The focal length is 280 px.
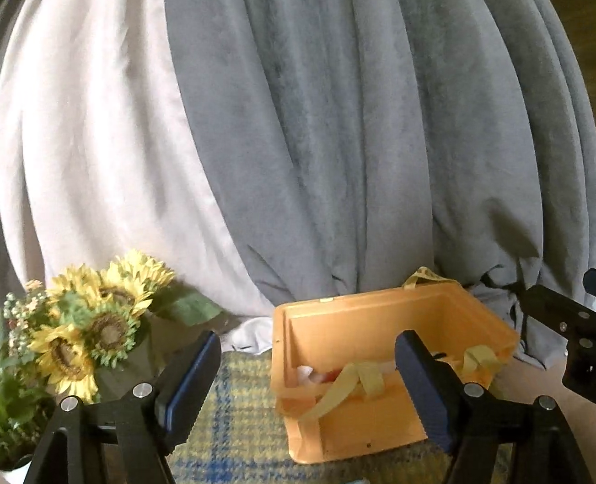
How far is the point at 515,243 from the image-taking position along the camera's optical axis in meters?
0.372

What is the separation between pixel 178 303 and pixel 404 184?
36.8cm

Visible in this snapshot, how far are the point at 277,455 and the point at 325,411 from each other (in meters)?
0.135

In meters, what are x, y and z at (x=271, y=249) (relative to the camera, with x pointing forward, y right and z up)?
(0.416, -0.039, -0.011)

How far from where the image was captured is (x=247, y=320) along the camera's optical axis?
0.517 metres

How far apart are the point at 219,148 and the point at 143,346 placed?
0.942 ft

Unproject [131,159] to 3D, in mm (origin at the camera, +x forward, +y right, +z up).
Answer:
(359, -252, 127)

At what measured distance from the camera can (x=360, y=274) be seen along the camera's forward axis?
1.455ft

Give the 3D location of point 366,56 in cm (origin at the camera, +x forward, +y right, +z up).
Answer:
(31.7, 9.0, 25.5)

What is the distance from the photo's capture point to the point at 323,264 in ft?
1.404

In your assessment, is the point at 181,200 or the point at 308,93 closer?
the point at 308,93

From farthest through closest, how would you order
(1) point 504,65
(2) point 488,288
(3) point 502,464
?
(2) point 488,288, (1) point 504,65, (3) point 502,464

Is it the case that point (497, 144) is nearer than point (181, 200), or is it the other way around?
point (497, 144)

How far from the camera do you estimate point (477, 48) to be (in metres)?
0.265

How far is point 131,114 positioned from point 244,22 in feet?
0.689

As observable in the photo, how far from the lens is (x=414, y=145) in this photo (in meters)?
0.345

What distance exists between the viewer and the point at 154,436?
52 mm

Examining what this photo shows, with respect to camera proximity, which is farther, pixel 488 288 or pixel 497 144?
pixel 488 288

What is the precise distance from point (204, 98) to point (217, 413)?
47.0 cm

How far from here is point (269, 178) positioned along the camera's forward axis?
36.6cm

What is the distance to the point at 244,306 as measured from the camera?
0.495m

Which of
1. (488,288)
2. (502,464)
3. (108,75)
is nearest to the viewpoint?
(502,464)

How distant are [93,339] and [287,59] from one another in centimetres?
40.7
